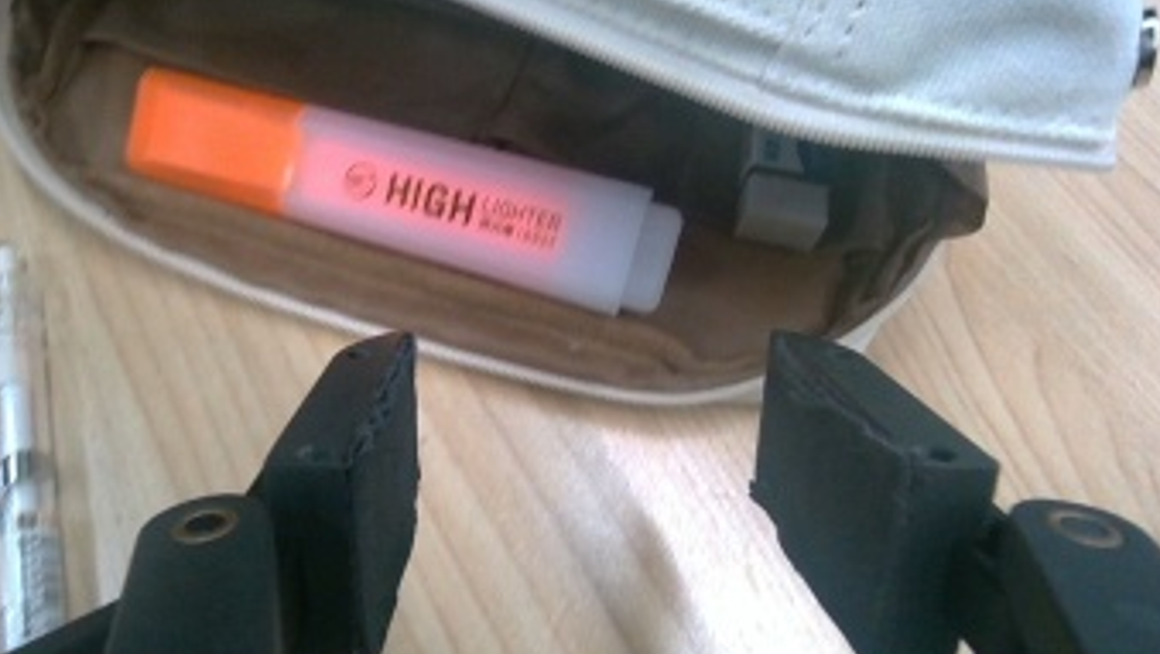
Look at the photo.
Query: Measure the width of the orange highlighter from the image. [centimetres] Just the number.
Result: 2.4
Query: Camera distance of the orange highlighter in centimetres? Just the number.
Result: 15.0
